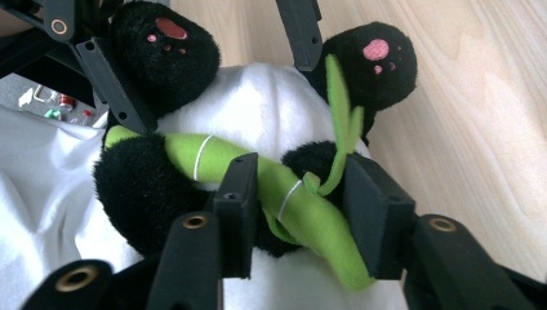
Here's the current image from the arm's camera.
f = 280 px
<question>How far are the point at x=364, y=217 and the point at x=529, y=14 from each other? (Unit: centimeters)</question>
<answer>22.4 centimeters.</answer>
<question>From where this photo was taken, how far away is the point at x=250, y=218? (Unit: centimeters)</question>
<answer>7.5 centimeters.</answer>
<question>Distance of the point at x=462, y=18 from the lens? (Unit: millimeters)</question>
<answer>209 millimeters.</answer>
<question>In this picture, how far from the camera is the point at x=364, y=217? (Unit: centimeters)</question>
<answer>7.7 centimeters.</answer>
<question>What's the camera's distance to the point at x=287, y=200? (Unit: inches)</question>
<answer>4.1 inches.</answer>
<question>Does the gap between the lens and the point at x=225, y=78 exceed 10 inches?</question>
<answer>No.</answer>
